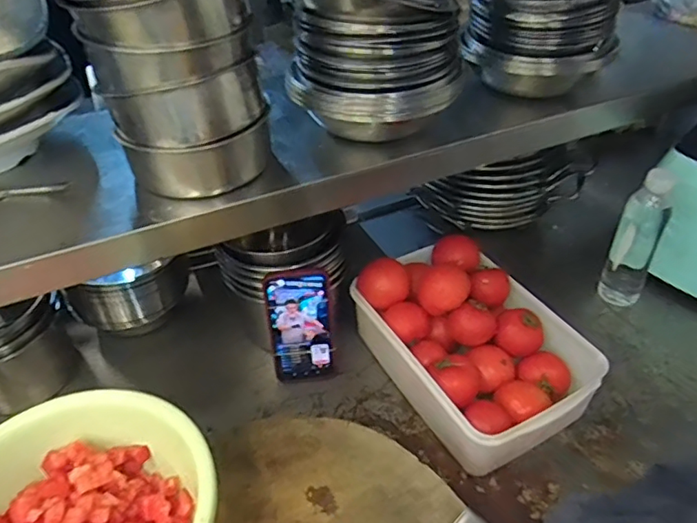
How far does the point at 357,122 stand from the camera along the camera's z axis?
0.56m

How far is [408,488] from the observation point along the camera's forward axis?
519mm

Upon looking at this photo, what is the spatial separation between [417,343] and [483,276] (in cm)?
12.2

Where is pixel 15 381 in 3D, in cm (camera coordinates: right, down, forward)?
(-41.6, 15.0, 68.3)

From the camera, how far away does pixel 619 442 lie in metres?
0.64

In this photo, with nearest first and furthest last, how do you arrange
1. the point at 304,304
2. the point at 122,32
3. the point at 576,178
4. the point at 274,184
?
the point at 122,32 < the point at 274,184 < the point at 304,304 < the point at 576,178

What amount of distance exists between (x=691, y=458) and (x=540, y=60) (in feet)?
1.58

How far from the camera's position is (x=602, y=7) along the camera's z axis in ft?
1.89

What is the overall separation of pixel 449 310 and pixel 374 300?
9.4 centimetres

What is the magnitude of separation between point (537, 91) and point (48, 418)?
2.048 feet

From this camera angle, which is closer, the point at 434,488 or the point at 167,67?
the point at 167,67

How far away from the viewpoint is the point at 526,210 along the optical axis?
0.87 m

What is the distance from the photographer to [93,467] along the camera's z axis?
1.580ft

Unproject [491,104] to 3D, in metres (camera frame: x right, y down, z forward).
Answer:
(0.181, -0.200, 0.694)

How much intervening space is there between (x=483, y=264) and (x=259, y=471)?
1.302ft

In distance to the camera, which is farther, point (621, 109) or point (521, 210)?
point (521, 210)

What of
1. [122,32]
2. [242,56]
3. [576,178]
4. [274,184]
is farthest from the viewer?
[576,178]

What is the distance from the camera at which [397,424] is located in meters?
0.67

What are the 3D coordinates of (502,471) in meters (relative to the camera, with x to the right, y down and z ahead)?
(0.173, 0.236, 0.613)

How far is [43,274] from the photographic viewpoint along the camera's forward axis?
0.65 meters

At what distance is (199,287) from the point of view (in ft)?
2.82

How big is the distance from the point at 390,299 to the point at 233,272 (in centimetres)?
19.9

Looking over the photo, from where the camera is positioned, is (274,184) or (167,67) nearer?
(167,67)
